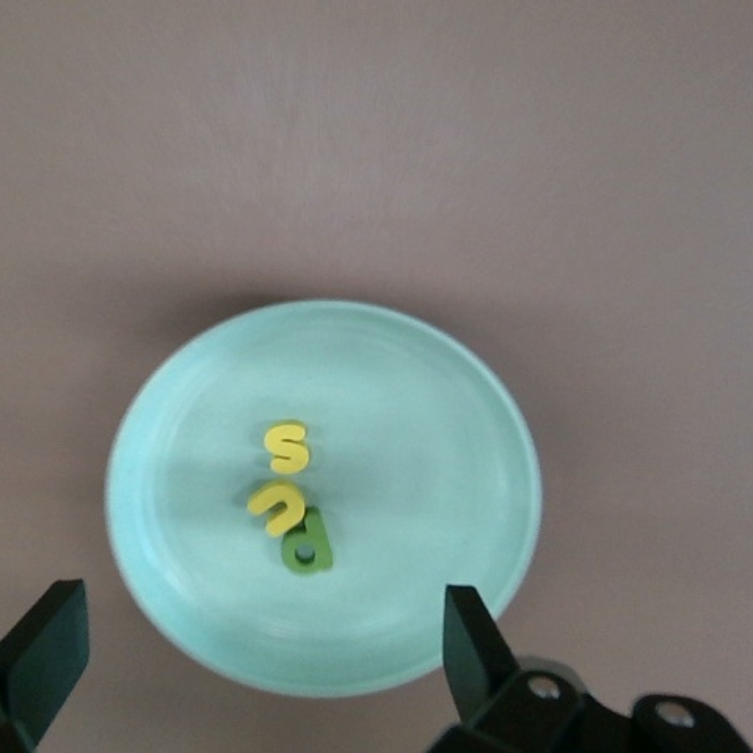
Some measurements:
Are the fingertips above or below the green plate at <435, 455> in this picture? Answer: The fingertips appear below the green plate at <435, 455> in the picture.
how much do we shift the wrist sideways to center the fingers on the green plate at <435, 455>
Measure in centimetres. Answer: Roughly 7.1 cm to the right for the green plate at <435, 455>.
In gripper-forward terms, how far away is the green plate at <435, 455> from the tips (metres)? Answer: I'd say 0.129 m.
